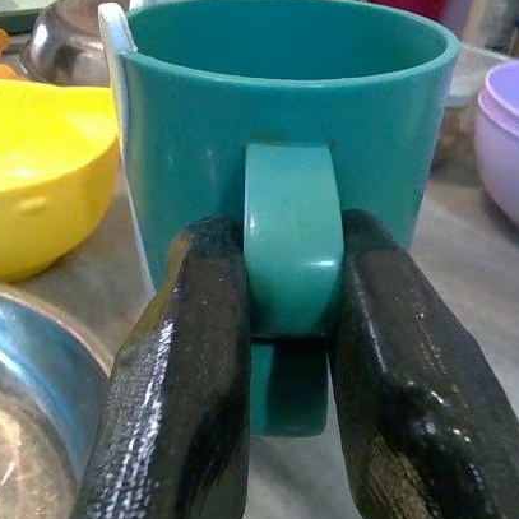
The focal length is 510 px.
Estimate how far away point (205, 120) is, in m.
0.097
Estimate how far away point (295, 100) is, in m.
0.091
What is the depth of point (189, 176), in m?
0.106
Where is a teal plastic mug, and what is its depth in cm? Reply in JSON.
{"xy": [277, 112], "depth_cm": 9.2}
